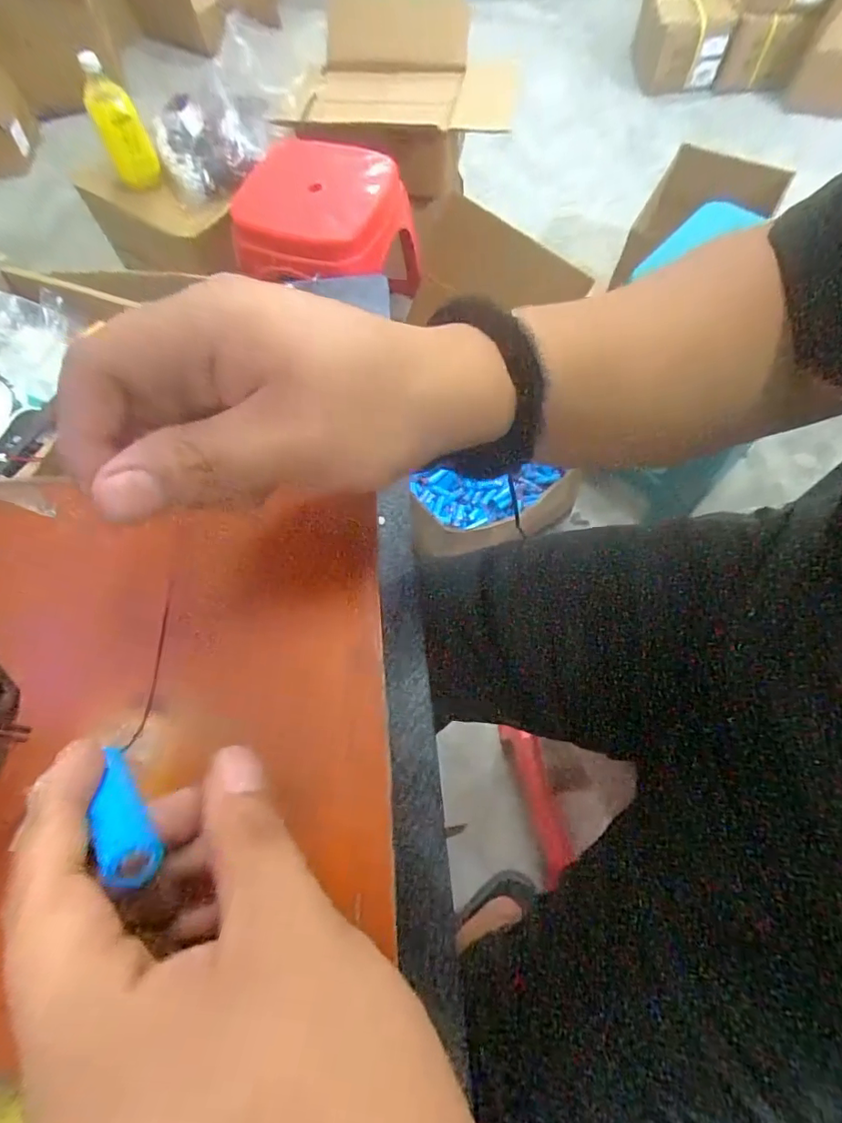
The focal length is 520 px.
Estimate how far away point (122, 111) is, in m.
0.93
